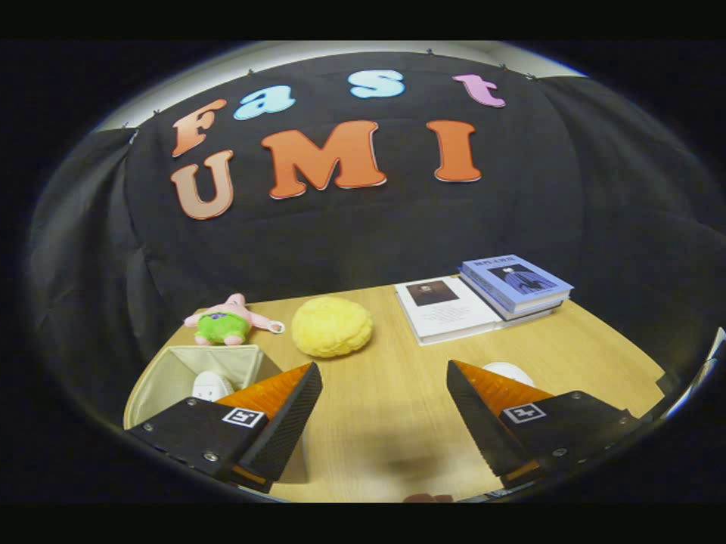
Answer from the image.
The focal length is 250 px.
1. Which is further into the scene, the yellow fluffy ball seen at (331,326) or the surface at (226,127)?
The surface at (226,127).
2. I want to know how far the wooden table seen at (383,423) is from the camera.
29.0 centimeters.
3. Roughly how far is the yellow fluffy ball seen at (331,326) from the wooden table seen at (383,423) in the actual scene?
20.9 centimeters.
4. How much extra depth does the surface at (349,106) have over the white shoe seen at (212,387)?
31.8 centimeters.
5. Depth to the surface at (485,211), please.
74.0 centimeters.
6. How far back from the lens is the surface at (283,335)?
56.6 centimeters.
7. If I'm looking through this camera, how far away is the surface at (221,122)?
57.4 centimeters.
